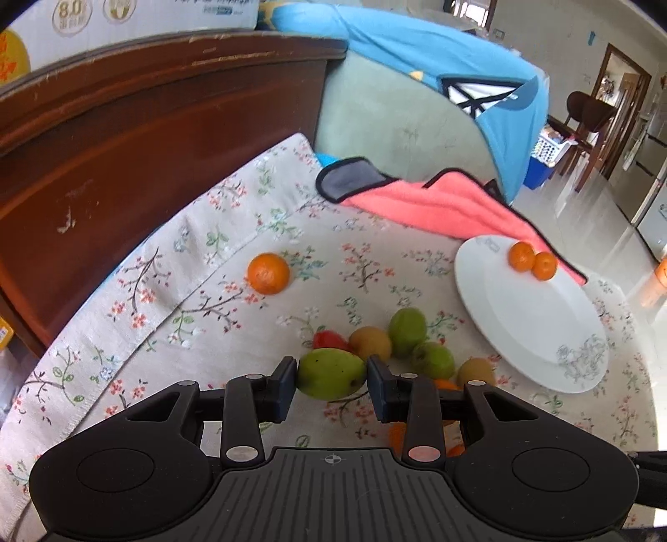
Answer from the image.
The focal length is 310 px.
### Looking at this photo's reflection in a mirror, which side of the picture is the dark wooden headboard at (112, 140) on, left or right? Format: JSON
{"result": "right"}

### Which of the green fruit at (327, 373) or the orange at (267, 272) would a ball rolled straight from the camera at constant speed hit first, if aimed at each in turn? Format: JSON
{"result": "the green fruit"}

